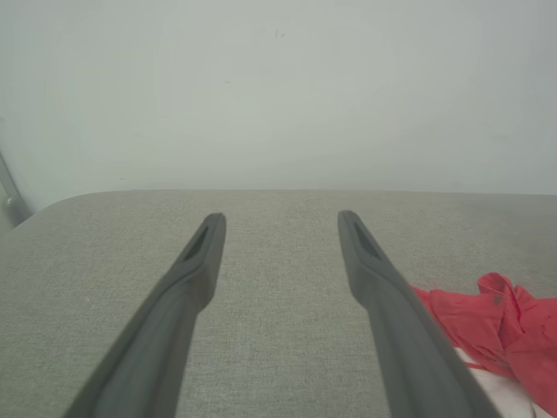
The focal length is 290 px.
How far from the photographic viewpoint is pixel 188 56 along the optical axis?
57.4 centimetres

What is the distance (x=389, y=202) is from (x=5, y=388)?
1.627 feet

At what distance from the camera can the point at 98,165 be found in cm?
69.9

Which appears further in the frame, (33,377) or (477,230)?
(477,230)

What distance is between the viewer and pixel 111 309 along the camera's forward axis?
0.283m

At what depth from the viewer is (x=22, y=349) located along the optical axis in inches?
9.79

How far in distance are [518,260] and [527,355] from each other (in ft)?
0.659

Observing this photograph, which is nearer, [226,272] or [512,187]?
[226,272]

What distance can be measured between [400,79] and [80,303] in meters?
0.668

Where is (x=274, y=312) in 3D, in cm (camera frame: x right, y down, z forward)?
(-0.3, 10.0, 27.8)

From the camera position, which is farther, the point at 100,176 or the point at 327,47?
the point at 100,176

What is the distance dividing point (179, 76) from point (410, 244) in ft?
1.804

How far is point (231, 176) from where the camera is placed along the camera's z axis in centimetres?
70.2

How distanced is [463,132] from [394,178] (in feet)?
0.642

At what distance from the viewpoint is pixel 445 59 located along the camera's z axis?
57.1cm

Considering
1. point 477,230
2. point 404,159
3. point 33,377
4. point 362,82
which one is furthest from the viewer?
point 404,159

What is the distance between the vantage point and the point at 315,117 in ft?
2.073

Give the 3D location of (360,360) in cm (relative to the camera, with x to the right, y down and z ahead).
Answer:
(7.0, 12.9, 23.9)

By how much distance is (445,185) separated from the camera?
2.360 ft

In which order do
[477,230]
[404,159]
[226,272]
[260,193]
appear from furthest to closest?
[404,159]
[260,193]
[477,230]
[226,272]

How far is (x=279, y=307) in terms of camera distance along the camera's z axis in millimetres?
282

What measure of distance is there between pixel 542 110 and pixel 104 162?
106.7 centimetres

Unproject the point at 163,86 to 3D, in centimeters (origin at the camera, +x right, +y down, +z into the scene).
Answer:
(-24.4, -26.1, 60.4)
